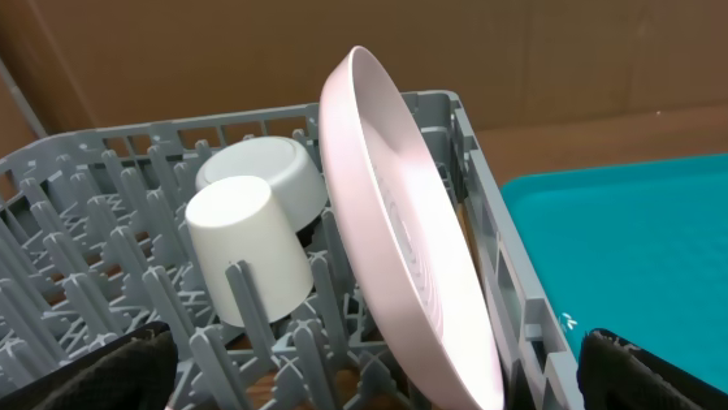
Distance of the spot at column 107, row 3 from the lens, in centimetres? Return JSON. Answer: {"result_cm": 53.0}
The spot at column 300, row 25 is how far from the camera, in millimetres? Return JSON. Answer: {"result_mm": 532}
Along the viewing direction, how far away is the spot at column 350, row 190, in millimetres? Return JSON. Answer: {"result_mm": 154}
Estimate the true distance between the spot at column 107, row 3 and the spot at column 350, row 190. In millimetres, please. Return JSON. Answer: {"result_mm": 550}
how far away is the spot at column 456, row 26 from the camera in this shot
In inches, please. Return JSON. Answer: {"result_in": 20.5}
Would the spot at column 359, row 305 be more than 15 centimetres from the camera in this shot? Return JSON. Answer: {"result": true}
